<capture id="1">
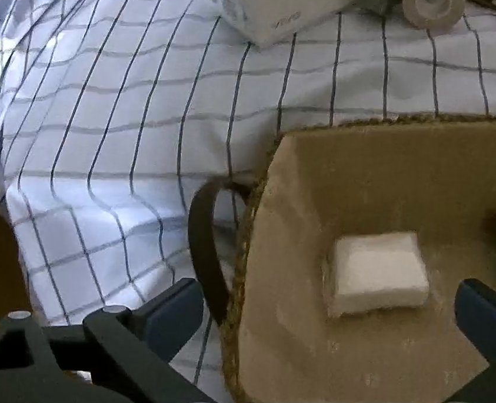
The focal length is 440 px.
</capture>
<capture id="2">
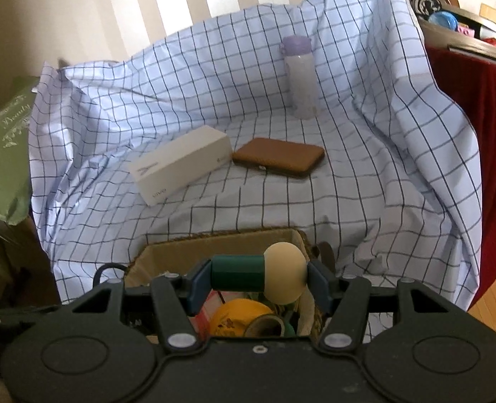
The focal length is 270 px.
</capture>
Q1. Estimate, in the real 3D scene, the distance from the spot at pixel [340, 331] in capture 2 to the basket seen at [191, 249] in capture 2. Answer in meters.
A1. 0.315

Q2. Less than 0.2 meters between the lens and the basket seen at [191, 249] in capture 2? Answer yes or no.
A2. no

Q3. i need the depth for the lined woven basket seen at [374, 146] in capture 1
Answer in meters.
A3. 0.263

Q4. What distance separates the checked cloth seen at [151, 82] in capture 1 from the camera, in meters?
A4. 0.325

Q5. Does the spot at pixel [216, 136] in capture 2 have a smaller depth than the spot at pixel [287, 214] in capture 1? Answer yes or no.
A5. no

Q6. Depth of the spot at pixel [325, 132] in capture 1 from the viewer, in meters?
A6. 0.265

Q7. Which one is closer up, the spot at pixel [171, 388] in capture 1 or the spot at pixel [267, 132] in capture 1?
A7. spot at pixel [171, 388] in capture 1

